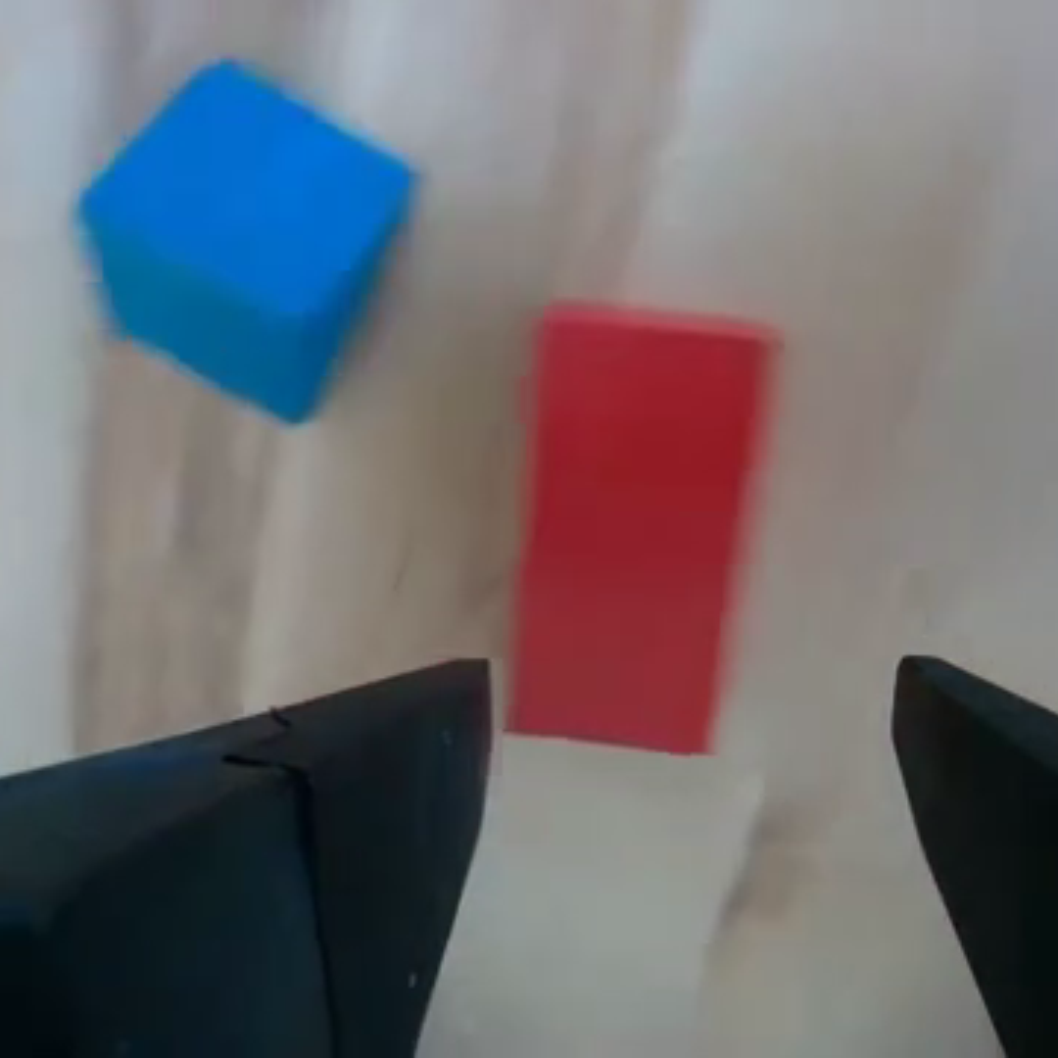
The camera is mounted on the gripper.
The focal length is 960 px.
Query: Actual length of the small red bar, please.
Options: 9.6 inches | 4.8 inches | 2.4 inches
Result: 2.4 inches
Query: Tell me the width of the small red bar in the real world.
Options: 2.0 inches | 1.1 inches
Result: 1.1 inches
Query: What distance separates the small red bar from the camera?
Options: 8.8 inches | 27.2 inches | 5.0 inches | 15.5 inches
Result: 5.0 inches
